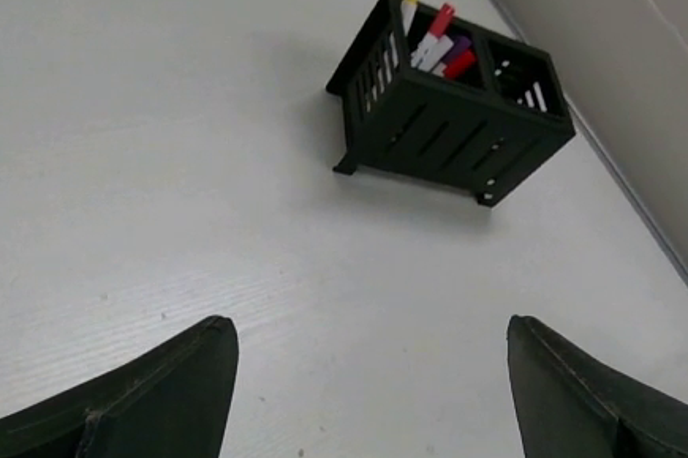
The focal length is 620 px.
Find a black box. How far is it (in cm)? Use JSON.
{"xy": [440, 144], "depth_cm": 55.7}
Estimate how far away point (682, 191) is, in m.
0.82
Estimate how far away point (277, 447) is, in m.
0.42
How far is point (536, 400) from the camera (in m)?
0.12
